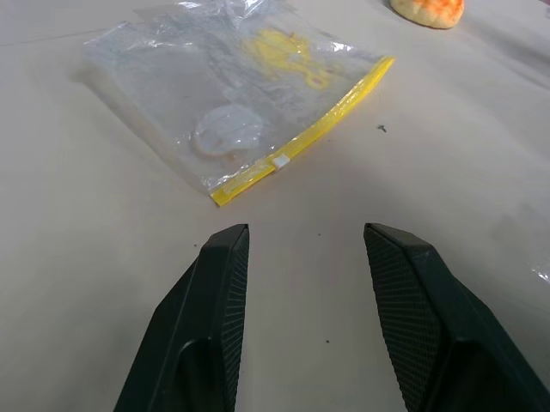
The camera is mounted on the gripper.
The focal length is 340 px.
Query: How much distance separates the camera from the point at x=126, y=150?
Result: 190 mm.
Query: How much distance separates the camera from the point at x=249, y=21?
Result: 301 mm.
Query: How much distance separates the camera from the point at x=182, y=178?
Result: 189 mm.
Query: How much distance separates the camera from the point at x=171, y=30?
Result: 263 mm.
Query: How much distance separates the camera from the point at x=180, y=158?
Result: 196 mm.
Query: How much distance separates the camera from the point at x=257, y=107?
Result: 236 mm.
